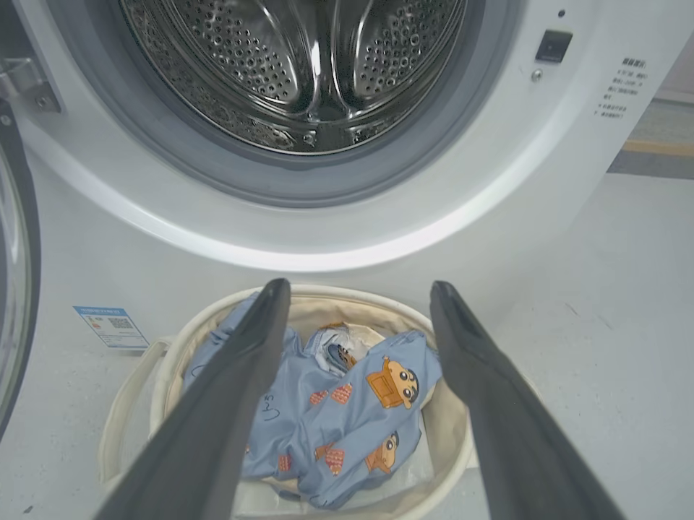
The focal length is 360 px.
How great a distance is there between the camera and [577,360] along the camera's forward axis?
2.023 ft

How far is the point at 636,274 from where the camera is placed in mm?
774

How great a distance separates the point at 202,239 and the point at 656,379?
0.79 m

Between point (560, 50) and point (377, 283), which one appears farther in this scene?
point (377, 283)

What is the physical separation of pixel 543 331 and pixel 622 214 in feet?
1.82

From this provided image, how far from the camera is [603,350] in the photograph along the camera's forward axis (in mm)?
633

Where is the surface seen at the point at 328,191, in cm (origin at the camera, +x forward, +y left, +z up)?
(36.1, 1.8, 6.9)

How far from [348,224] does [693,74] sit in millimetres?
1667

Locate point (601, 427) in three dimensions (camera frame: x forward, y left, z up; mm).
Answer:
(534, -406, -270)

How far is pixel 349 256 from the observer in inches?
16.46

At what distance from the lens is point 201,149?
1.107 feet

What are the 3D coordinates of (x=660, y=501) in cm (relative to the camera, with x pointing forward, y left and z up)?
(46.2, -44.8, -34.8)

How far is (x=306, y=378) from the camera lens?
1.286 ft

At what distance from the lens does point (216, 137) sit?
1.185ft

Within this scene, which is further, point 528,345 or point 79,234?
point 528,345

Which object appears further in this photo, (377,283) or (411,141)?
(377,283)

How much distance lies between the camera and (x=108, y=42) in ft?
0.88

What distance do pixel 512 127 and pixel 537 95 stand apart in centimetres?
3.2

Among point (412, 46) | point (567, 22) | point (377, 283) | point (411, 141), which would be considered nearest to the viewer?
point (567, 22)

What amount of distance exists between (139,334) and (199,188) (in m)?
0.27

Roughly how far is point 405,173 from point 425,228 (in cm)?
7.5

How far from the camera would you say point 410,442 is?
1.126 ft

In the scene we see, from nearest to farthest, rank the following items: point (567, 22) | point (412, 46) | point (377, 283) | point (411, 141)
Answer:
1. point (567, 22)
2. point (411, 141)
3. point (377, 283)
4. point (412, 46)
